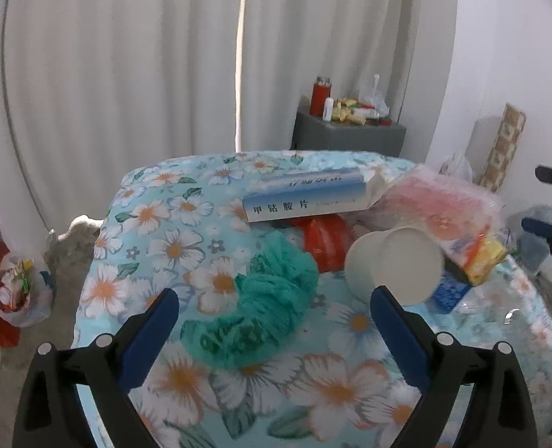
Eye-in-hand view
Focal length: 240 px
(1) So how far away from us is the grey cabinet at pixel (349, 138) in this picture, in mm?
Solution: 951 millimeters.
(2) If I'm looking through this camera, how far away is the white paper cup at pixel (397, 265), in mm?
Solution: 135 millimeters.
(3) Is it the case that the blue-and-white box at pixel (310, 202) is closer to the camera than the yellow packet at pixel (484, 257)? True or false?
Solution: False.
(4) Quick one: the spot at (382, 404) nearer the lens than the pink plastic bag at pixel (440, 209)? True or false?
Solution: True.
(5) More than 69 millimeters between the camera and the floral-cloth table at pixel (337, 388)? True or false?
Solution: True.
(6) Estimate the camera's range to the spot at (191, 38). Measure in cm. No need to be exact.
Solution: 68 centimeters.
